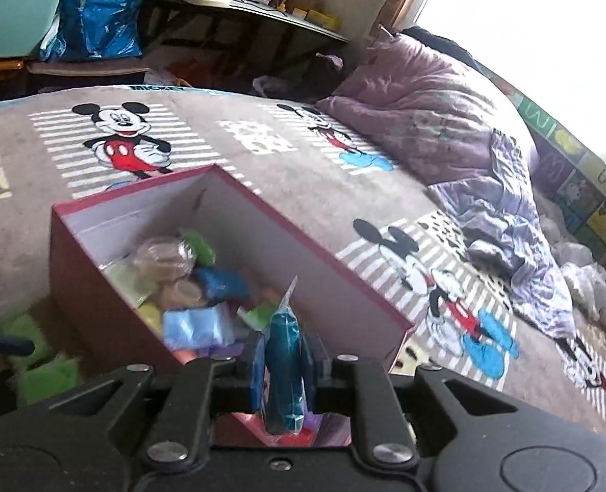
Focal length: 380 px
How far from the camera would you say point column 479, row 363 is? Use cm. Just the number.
52.6

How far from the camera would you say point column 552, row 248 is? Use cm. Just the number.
115.4

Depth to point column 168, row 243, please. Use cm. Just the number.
35.6

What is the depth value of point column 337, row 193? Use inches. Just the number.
29.3

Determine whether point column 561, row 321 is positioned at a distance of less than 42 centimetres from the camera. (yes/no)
no

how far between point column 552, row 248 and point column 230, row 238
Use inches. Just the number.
48.0

